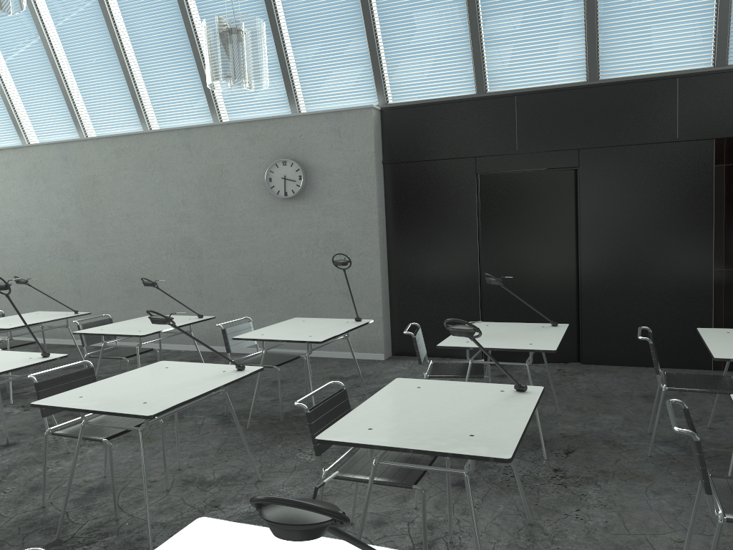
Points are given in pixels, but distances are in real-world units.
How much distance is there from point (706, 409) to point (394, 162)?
3516 mm

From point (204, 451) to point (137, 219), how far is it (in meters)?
4.13

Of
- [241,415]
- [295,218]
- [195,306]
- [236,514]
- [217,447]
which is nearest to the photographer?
[236,514]

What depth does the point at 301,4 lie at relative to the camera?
6.23 metres

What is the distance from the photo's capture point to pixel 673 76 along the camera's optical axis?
538 centimetres

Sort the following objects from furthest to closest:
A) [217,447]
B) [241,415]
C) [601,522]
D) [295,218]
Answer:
1. [295,218]
2. [241,415]
3. [217,447]
4. [601,522]

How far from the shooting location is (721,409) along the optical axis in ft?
14.6

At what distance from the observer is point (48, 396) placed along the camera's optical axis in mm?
3305

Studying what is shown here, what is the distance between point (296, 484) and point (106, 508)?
99cm

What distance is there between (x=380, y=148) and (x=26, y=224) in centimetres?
482

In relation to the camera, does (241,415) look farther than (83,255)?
No

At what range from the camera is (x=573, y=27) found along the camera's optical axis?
5546 millimetres

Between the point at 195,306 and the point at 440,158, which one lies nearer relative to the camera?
the point at 440,158

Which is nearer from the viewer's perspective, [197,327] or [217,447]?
[217,447]

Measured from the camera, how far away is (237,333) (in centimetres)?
485

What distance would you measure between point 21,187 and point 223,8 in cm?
367

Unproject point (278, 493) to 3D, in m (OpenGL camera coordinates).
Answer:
(-0.47, -1.17, -3.40)

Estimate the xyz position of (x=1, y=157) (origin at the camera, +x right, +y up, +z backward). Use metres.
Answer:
(-4.68, 1.50, -8.14)

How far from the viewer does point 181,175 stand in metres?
7.12

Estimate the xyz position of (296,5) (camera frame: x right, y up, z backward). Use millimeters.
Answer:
(-689, 2659, -6264)

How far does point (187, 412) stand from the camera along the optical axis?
4923mm

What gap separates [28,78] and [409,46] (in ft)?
15.9

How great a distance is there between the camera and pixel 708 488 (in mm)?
2093
